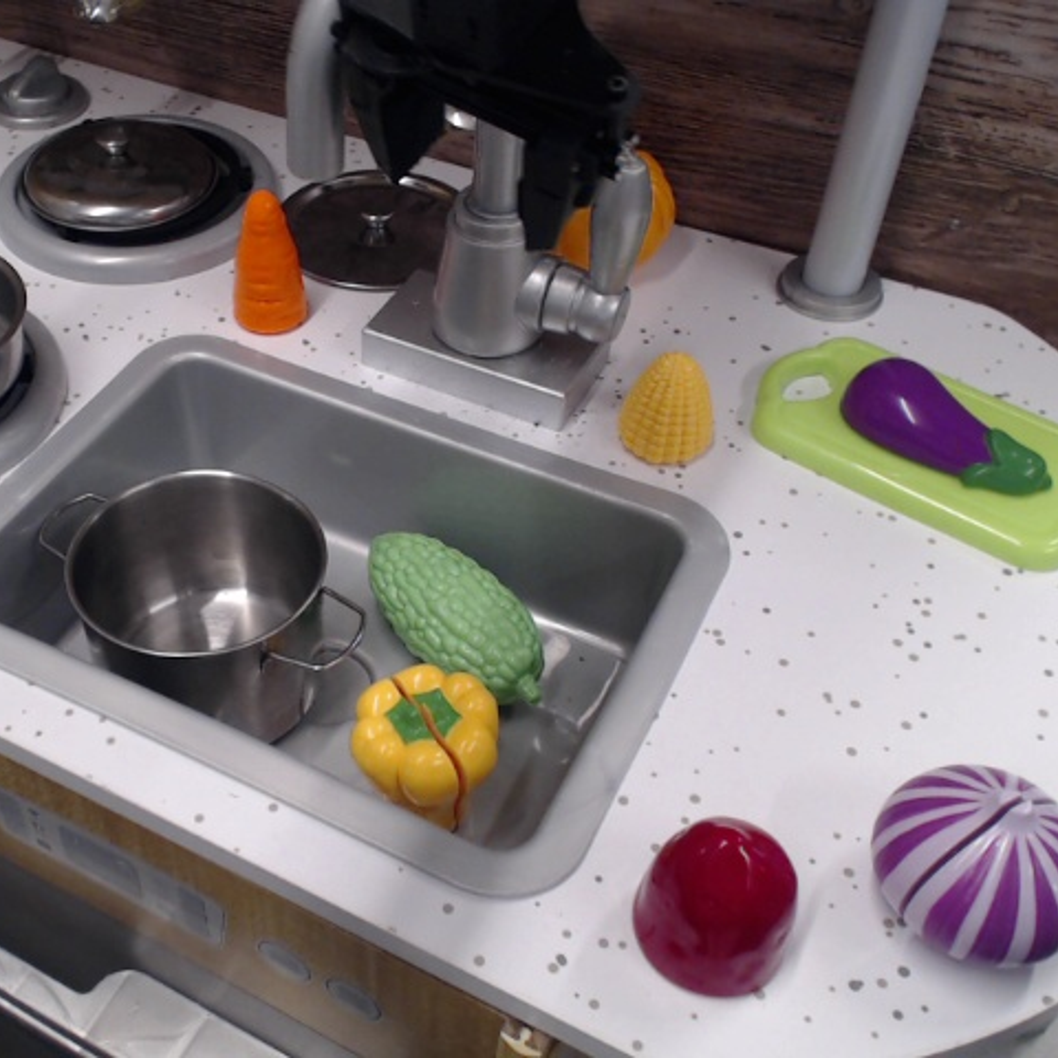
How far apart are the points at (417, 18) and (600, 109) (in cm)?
5.5
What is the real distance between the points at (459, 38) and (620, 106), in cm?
4.6
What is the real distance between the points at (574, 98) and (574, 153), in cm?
1.8
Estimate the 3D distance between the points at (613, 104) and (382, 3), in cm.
7.5
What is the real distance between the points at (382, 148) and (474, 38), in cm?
7.3
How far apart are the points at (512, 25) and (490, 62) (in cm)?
1.1
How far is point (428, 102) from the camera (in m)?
0.422
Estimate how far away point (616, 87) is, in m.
0.347
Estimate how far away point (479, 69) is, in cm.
35.8
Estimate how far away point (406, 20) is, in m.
0.365
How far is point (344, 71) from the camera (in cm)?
39.5
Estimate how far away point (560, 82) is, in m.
0.350
